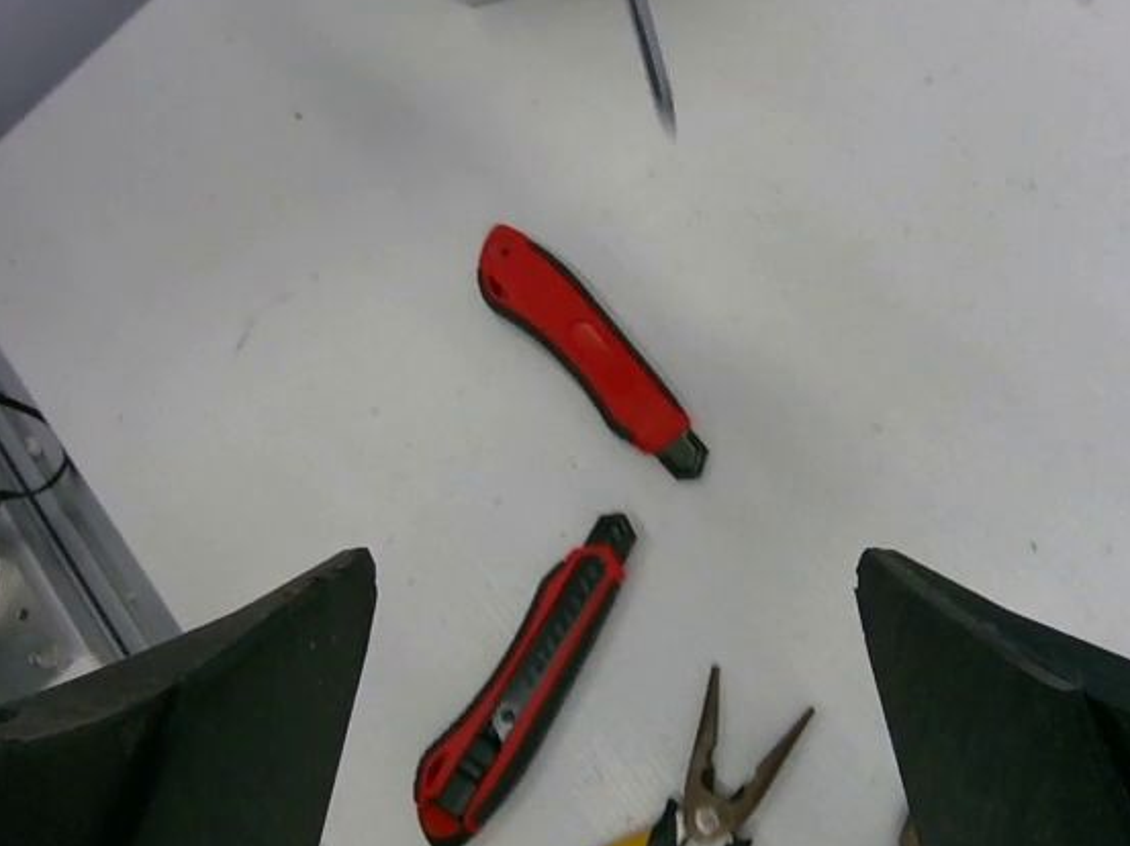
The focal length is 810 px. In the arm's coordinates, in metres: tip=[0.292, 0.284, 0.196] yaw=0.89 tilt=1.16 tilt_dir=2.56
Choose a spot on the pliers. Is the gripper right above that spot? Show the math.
Pliers: pixel (705, 818)
Where the gripper would land: (723, 644)
Gap right in the picture ≈ -0.008 m
Gap up in the picture ≈ -0.067 m
Picture right, in the arm's axes = (cos(yaw), sin(yaw)) = (cos(0.89), sin(0.89)) = (0.629, 0.777)
Picture up, in the arm's axes = (-sin(yaw), cos(yaw)) = (-0.777, 0.629)
Move = gap right × picture right + gap up × picture up = -0.008 × (0.629, 0.777) + (-0.067) × (-0.777, 0.629) = (0.047, -0.048) m
Target = tip + move = (0.292, 0.284) + (0.047, -0.048) = (0.339, 0.236) m
Length of the move = √(0.047² + (-0.048)²) = 0.067 m
Lined up (within 0.02 m)? 0.067 ≥ 0.02, so no
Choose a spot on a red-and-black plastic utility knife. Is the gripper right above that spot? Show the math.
Red-and-black plastic utility knife: pixel (534, 291)
Where the gripper would land: (723, 644)
Gap right in the picture ≈ -0.080 m
Gap up in the picture ≈ 0.164 m
Picture right, in the arm's axes = (cos(yaw), sin(yaw)) = (cos(0.89), sin(0.89)) = (0.629, 0.777)
Picture up, in the arm's axes = (-sin(yaw), cos(yaw)) = (-0.777, 0.629)
Move = gap right × picture right + gap up × picture up = -0.080 × (0.629, 0.777) + 0.164 × (-0.777, 0.629) = (-0.178, 0.041) m
Target = tip + move = (0.292, 0.284) + (-0.178, 0.041) = (0.114, 0.325) m
Length of the move = √((-0.178)² + 0.041²) = 0.183 m
Lined up (within 0.02 m)? 0.183 ≥ 0.02, so no
